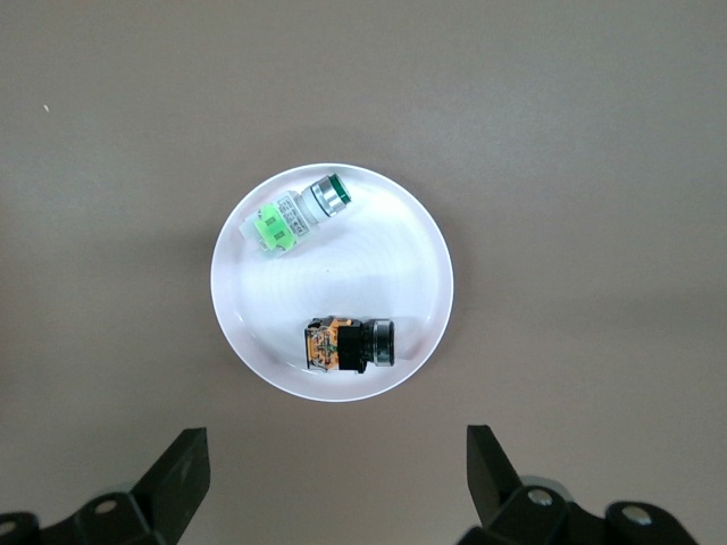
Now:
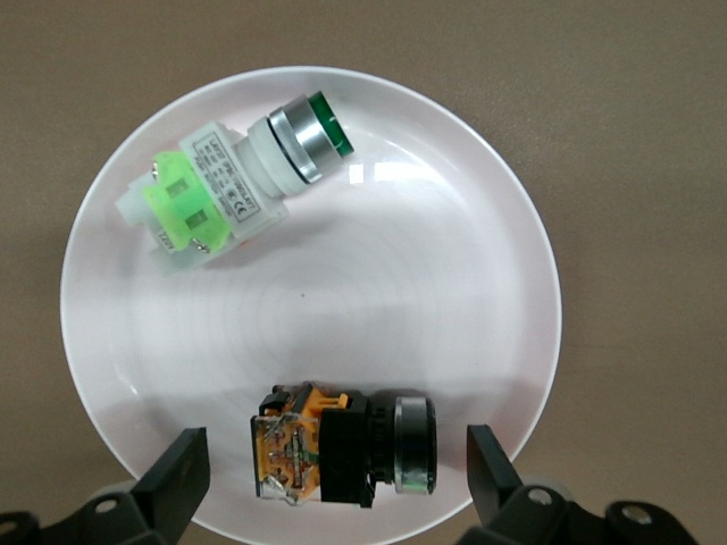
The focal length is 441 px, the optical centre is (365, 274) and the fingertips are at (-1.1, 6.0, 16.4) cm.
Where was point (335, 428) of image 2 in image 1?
[345, 333]
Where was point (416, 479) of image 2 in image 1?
[384, 358]
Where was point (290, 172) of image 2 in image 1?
[321, 211]
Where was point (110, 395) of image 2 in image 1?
[232, 322]
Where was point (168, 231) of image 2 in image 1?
[265, 240]
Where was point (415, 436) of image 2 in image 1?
[383, 338]
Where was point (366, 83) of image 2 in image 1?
[357, 170]
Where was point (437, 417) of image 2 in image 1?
[396, 330]
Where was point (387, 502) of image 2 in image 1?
[371, 371]
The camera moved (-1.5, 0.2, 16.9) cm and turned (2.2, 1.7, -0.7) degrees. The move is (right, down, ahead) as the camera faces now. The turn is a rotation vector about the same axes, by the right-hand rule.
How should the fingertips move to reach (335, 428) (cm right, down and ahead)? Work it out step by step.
Same point in image 1: (345, 333)
Lens distortion: small
With the camera's turn undone = (345, 333) rotated by (-2.2, -1.7, 0.7) degrees = (331, 350)
Disparity in y = 350 - 428 = -78 px
Pixels from centre = 350 - 274 = 76 px
Depth = (focal length * move down - pixels from centre * move ahead) / disparity = (441 * 0.2 - 76 * 16.9) / (-78) = (88.2 - 1284.4) / (-78) = -1196.2 / (-78) = 15.3 cm
Right of the camera = (x - centre x) * depth / focal length = (335 - 365) * 15.3 / 441 = -1.0 cm
Down from the camera = (y - centre y) * depth / focal length = (428 - 274) * 15.3 / 441 = 5.3 cm
Offset = (right, down, depth) - fingertips = (-1.0, 5.3, 15.3) - (-1.1, 6.0, 16.4) = (0.1, -0.7, -1.1) cm
Between the fingers? yes
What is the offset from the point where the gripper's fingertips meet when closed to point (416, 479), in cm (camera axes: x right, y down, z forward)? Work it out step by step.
Same point in image 1: (384, 358)
Lens distortion: small
With the camera's turn undone = (384, 358) rotated by (-2.2, -1.7, 0.7) degrees = (370, 376)
Disparity in y = 376 - 479 = -103 px
Pixels from centre = 376 - 274 = 102 px
Depth = (focal length * move down - pixels from centre * move ahead) / disparity = (441 * 0.2 - 102 * 16.9) / (-103) = (88.2 - 1723.8) / (-103) = -1635.6 / (-103) = 15.9 cm
Right of the camera = (x - centre x) * depth / focal length = (416 - 365) * 15.9 / 441 = 1.8 cm
Down from the camera = (y - centre y) * depth / focal length = (479 - 274) * 15.9 / 441 = 7.4 cm
Offset = (right, down, depth) - fingertips = (1.8, 7.4, 15.9) - (-1.1, 6.0, 16.4) = (2.9, 1.4, -0.5) cm
Between the fingers? maybe
